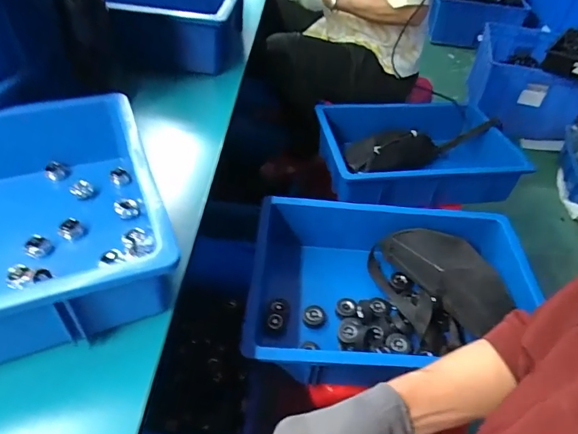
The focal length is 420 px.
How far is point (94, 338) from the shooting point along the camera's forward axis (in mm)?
400

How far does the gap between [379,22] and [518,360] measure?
0.856 meters

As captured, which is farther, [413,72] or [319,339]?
[413,72]

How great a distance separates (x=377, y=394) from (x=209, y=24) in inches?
23.85

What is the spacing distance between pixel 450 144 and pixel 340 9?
44.3 centimetres

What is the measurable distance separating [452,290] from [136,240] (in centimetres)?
48.1

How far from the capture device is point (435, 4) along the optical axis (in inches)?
88.10

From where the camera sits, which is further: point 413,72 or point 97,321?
point 413,72

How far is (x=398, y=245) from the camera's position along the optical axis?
28.54 inches

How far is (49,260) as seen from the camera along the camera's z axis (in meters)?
0.468

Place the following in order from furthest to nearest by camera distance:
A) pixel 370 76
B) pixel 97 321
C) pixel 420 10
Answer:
pixel 370 76, pixel 420 10, pixel 97 321

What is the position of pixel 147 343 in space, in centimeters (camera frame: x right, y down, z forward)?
(-14.4, 12.9, 43.5)

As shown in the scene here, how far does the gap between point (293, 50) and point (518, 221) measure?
114.2 cm

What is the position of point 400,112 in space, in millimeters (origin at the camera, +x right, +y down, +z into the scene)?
(283, -265, 1062)

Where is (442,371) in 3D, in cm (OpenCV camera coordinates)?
(14.9, 15.0, 40.7)

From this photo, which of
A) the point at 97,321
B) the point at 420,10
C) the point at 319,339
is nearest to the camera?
the point at 97,321

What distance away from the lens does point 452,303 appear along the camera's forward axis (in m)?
0.661

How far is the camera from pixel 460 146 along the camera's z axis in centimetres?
109.2

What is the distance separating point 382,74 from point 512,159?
0.434 meters

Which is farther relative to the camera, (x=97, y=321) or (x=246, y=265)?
(x=246, y=265)

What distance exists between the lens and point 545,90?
1.904 m

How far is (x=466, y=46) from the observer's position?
257.4cm

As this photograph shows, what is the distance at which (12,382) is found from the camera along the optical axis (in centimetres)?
39.2
